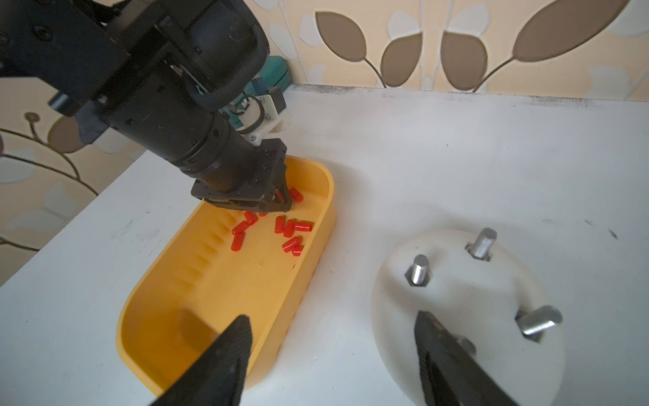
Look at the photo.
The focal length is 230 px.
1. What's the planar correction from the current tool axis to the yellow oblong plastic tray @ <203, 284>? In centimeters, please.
left 17.0 centimeters, down 14.2 centimeters
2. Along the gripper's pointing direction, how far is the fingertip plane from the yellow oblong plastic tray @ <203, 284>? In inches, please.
about 6.3 inches
